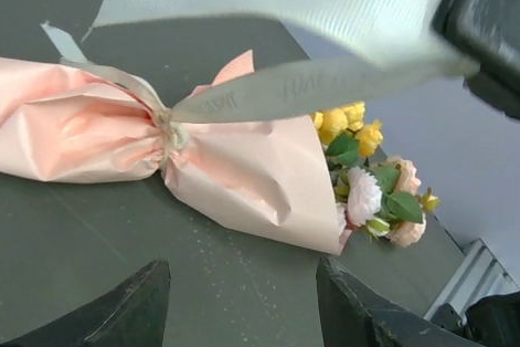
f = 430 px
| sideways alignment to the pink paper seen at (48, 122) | 179mm to the left |
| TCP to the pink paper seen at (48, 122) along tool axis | 236mm |
